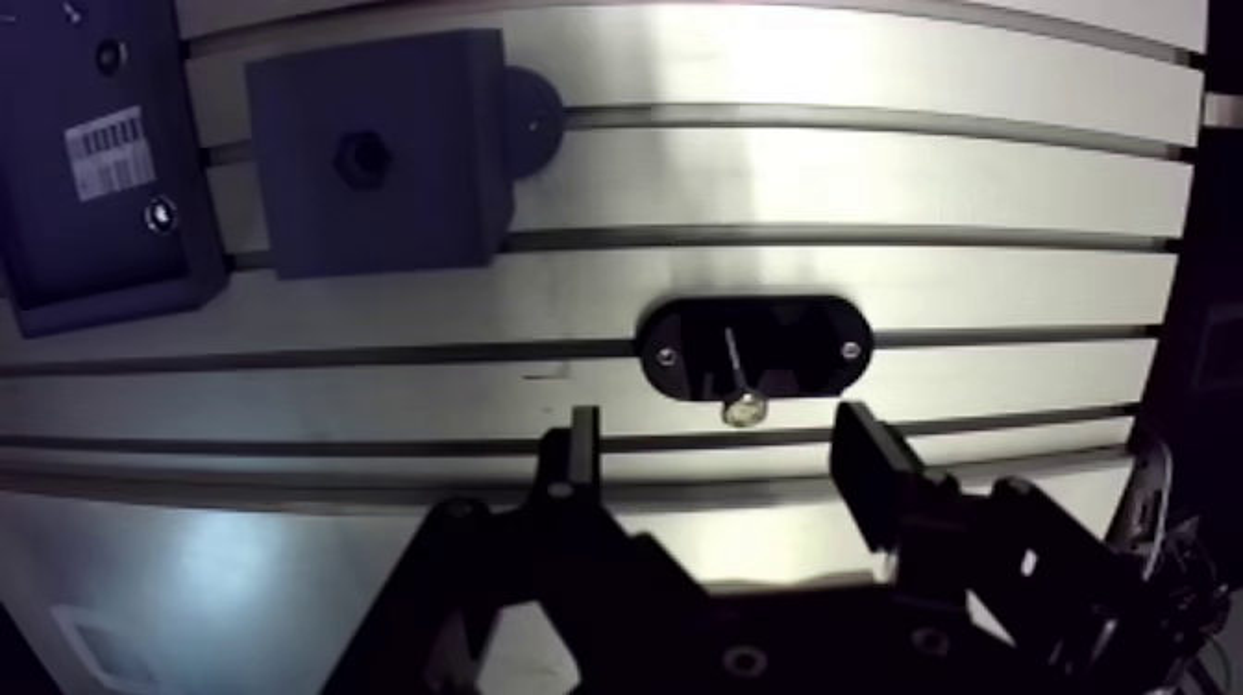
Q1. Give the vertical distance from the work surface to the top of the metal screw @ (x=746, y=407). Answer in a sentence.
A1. Its top is 5.1 cm up.

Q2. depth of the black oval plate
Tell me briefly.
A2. Approximately 28.4 cm.

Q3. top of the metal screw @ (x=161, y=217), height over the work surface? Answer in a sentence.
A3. Its top is 1.8 cm up.

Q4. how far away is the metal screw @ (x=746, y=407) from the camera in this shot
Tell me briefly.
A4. About 26.4 cm from the camera.

